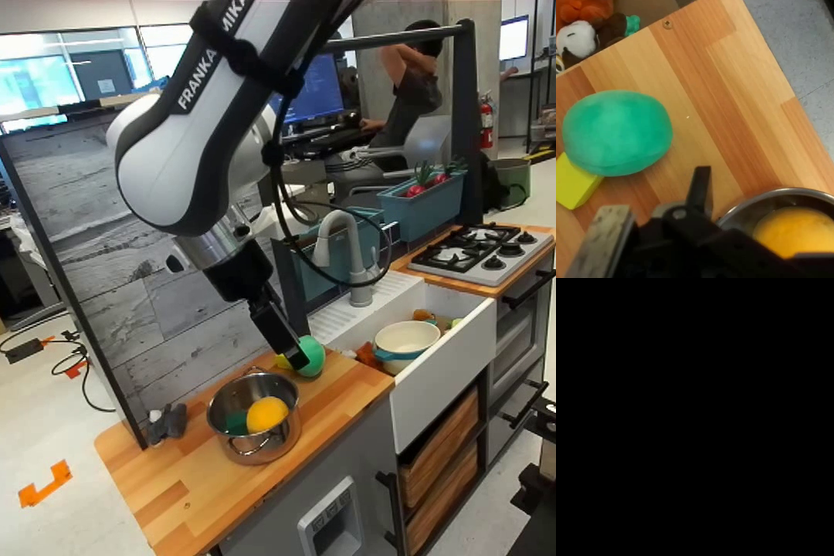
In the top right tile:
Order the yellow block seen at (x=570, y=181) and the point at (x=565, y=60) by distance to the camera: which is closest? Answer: yellow block seen at (x=570, y=181)
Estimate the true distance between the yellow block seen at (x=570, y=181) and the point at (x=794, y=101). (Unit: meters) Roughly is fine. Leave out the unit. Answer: 0.18
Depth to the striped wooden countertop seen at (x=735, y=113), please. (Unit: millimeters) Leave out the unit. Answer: 279
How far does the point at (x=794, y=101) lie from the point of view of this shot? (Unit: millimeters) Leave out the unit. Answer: 274
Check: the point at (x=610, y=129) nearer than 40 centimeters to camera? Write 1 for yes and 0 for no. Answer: 1
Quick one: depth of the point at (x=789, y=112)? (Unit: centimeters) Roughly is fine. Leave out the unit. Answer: 27
